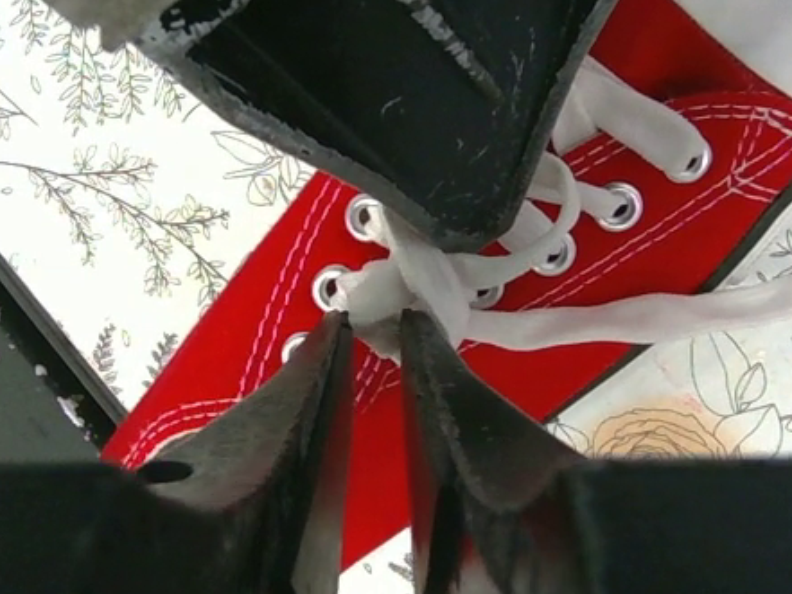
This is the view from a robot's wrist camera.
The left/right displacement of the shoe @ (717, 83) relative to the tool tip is 2.6 inches right.
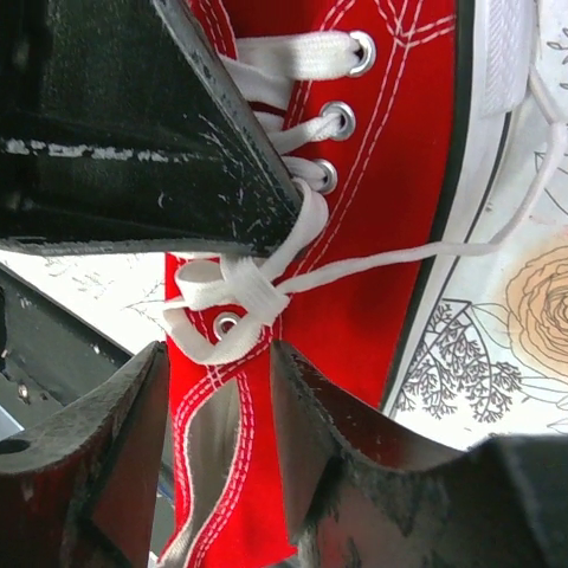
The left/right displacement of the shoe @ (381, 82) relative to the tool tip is 1.5 inches right.
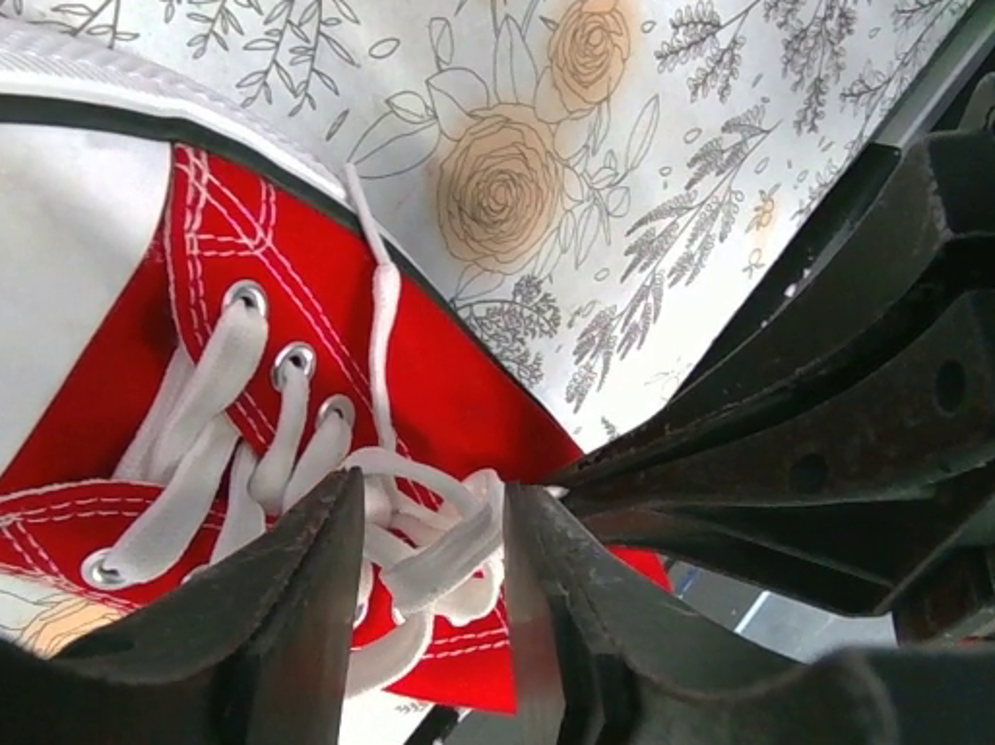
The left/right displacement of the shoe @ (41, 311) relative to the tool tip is 2.1 inches left.
